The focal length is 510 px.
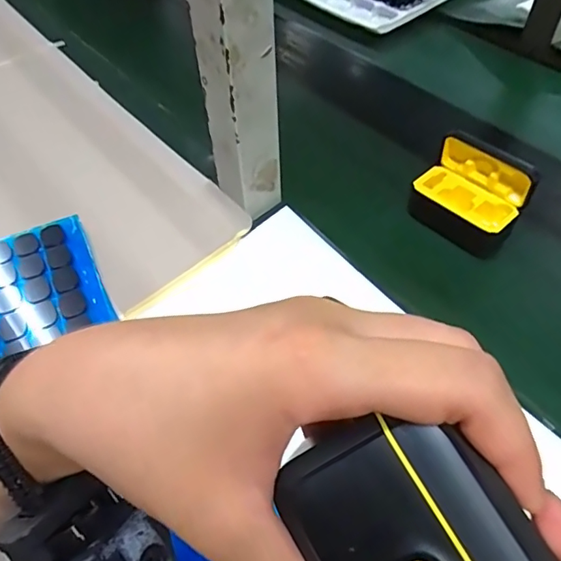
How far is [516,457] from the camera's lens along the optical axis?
11.0cm

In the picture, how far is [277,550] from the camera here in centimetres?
12.1

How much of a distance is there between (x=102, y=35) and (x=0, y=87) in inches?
12.39

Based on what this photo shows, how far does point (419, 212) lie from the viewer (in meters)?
0.45

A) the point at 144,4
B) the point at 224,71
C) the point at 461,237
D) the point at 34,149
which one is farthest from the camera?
the point at 144,4

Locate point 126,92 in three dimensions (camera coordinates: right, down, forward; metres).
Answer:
(-0.185, -0.226, 0.612)

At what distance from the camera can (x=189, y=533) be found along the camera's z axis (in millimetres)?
117

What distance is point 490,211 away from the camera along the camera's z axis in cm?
41.9

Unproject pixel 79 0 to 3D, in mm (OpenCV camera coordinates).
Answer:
(-345, -479, 869)

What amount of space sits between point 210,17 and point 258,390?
10.83 inches

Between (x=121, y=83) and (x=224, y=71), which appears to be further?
(x=121, y=83)

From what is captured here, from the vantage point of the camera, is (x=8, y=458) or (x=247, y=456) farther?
(x=8, y=458)

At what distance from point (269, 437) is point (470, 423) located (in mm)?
44

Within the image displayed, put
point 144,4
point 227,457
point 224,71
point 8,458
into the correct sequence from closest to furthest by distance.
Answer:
point 227,457 → point 8,458 → point 224,71 → point 144,4

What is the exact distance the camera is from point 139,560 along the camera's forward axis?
168 millimetres

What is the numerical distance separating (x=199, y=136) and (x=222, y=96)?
198 millimetres

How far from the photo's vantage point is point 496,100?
0.68 m

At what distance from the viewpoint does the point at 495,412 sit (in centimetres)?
10.7

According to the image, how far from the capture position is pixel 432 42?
0.67 m

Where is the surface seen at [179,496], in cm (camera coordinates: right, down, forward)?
(-2.3, 4.9, 11.5)

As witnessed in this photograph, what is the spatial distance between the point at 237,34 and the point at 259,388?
270mm

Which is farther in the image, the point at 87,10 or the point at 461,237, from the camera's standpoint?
the point at 87,10
